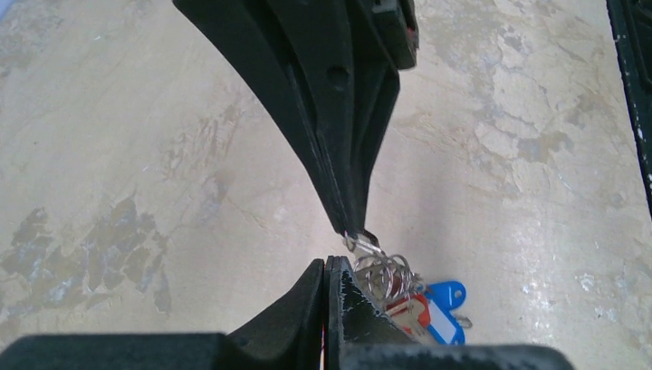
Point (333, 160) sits 0.158 m from the camera.
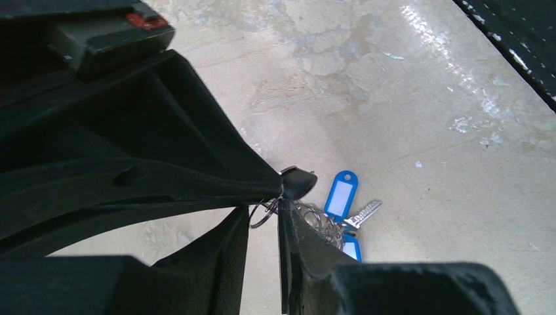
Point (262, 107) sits 0.302 m from the camera.
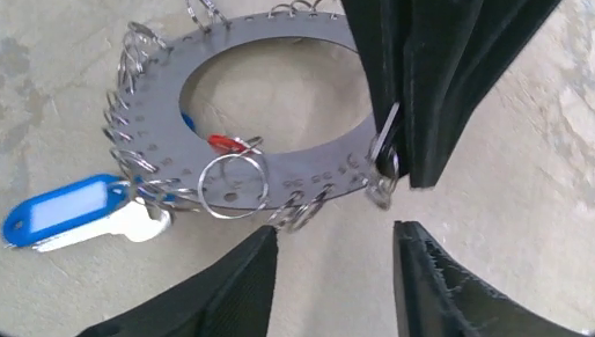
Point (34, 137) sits 0.236 m from the camera.
